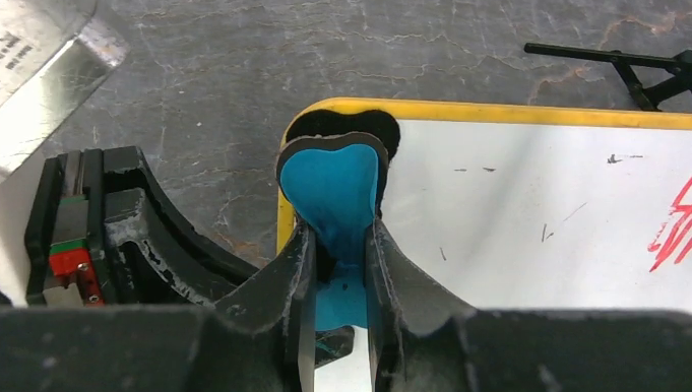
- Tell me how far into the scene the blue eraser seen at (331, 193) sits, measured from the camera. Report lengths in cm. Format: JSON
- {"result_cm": 12.9}
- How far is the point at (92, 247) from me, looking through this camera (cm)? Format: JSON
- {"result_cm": 10.7}
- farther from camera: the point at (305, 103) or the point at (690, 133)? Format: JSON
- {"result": "point at (305, 103)"}
